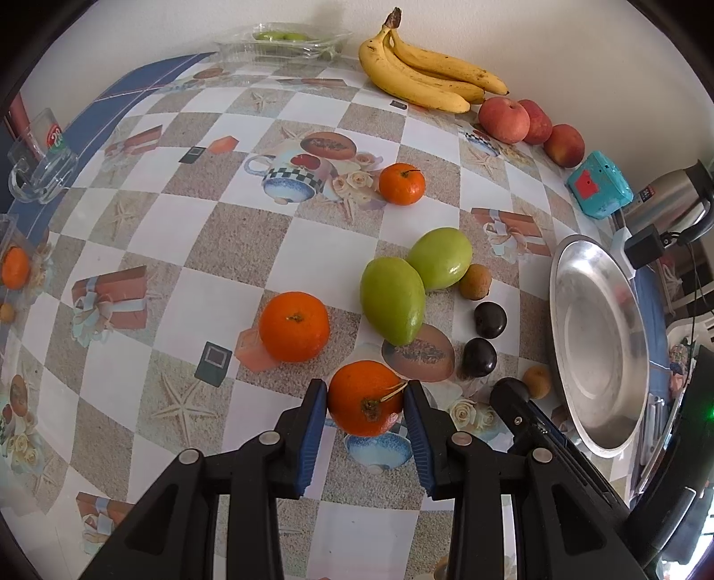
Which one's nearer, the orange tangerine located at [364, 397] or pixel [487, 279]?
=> the orange tangerine located at [364, 397]
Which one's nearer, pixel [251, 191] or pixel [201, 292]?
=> pixel [201, 292]
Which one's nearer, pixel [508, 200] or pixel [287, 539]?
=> pixel [287, 539]
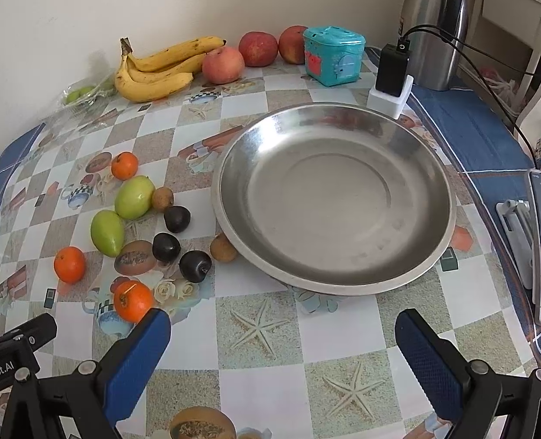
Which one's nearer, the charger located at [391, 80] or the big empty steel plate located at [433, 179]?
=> the big empty steel plate
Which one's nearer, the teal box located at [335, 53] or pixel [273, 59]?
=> the teal box located at [335, 53]
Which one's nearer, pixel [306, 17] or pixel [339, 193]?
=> pixel [339, 193]
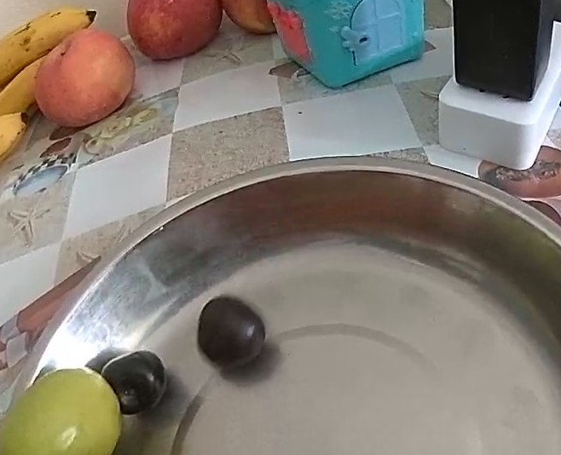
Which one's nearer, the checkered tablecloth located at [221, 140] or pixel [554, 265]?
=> pixel [554, 265]
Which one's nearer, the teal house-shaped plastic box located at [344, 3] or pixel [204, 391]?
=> pixel [204, 391]
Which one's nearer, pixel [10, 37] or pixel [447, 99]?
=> pixel [447, 99]
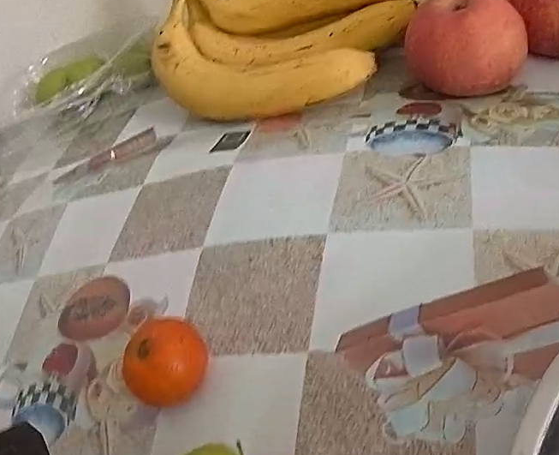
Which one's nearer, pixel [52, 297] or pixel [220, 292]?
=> pixel [220, 292]
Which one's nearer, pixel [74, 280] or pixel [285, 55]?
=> pixel [74, 280]
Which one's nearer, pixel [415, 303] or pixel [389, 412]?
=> pixel [389, 412]
